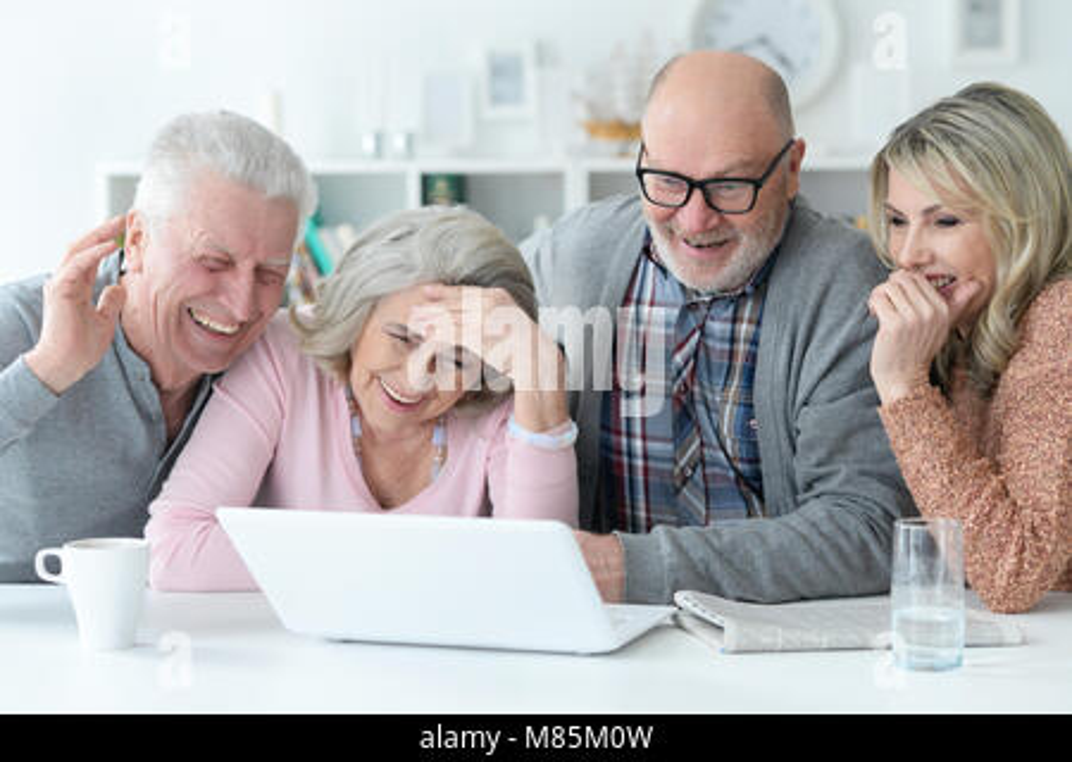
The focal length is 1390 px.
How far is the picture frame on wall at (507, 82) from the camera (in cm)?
434.0
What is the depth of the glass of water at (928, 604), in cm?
135.4
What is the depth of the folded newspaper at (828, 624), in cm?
144.5
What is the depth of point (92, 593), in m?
1.40
